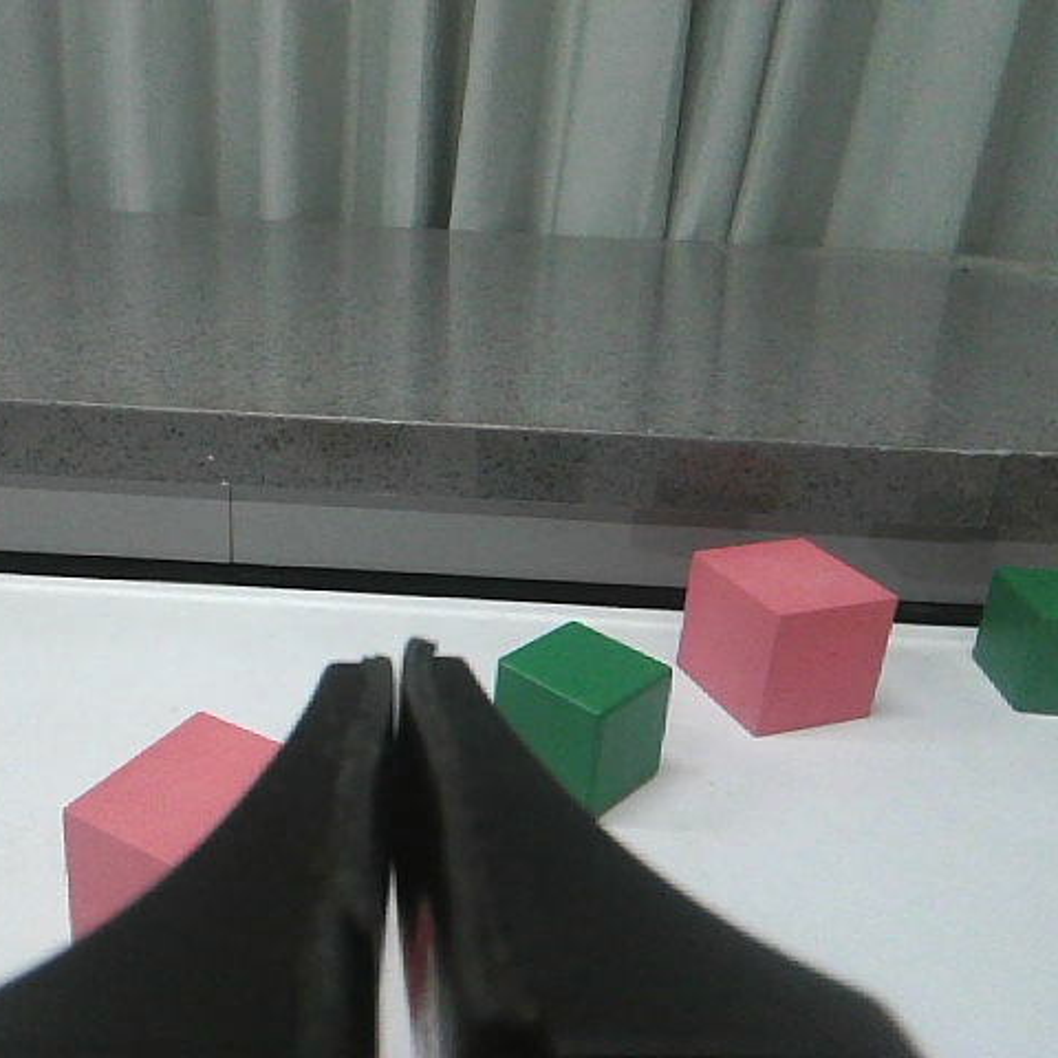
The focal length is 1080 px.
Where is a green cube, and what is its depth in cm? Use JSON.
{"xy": [580, 695], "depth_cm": 39.4}
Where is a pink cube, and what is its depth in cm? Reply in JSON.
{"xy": [785, 629], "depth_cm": 44.2}
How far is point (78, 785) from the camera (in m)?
0.416
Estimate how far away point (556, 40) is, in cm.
108.8
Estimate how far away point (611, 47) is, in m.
1.062
